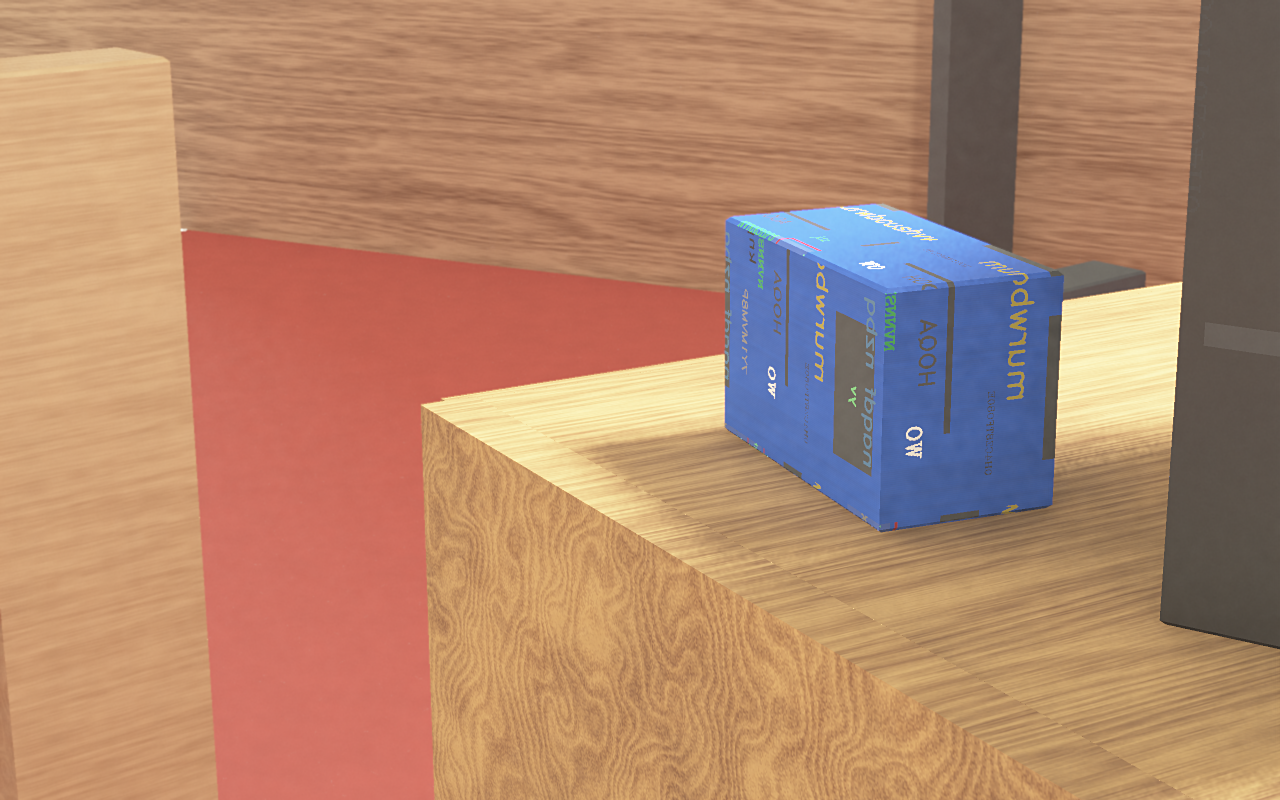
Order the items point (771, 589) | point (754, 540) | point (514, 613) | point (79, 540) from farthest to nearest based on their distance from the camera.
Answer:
point (79, 540), point (514, 613), point (754, 540), point (771, 589)

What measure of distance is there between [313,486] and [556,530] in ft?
10.26

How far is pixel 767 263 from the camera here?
1.416 feet

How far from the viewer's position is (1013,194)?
4387 millimetres

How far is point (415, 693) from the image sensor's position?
2.73m

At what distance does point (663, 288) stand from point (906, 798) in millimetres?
4481

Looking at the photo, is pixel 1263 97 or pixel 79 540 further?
pixel 79 540

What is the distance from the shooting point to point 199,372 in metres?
4.17

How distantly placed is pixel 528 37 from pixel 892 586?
4544 mm

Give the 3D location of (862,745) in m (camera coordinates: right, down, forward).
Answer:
(0.035, 0.054, 0.343)

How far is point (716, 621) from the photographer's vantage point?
1.240 ft

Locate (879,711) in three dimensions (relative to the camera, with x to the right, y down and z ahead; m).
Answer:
(0.037, 0.048, 0.337)

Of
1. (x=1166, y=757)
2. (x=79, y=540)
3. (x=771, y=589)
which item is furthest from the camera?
(x=79, y=540)

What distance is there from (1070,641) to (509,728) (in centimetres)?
15.1

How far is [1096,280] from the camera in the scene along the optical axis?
132.21 inches

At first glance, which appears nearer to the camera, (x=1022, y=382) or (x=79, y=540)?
(x=1022, y=382)

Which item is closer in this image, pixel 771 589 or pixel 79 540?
pixel 771 589

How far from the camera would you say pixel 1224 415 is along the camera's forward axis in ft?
1.12

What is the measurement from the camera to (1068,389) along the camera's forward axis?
1.608ft

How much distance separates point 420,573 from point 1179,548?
2.82 m

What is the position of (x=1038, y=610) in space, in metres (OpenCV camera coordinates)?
(0.066, 0.035, 0.364)

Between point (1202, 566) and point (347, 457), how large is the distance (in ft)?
11.01

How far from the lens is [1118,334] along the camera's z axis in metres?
0.54
